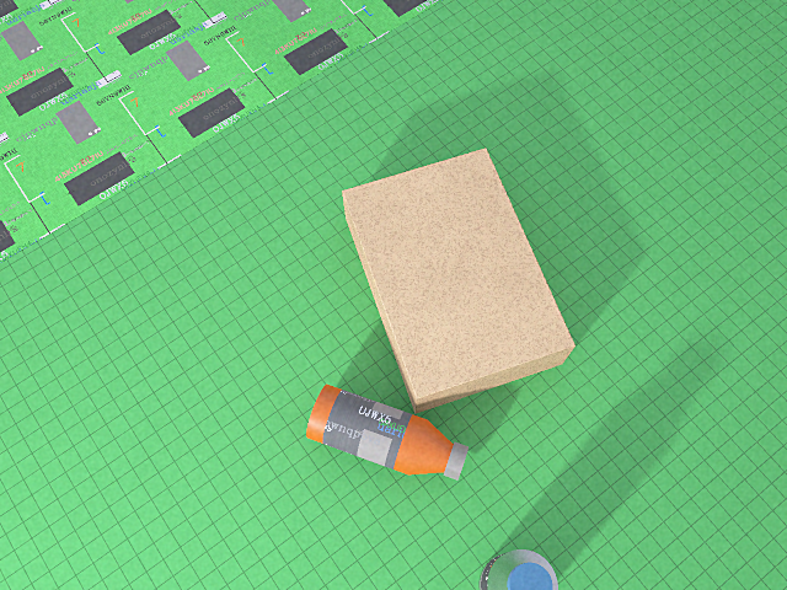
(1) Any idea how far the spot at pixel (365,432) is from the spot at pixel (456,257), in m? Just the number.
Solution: 0.176
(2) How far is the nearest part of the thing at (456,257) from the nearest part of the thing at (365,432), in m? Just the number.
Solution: 0.007
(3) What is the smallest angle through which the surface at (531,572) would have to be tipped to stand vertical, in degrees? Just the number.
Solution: 90
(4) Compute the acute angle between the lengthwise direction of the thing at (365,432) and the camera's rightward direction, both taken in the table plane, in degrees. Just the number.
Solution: 20
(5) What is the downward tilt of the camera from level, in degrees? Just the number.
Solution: 68
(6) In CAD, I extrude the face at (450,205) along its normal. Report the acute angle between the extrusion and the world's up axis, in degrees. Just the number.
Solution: 0
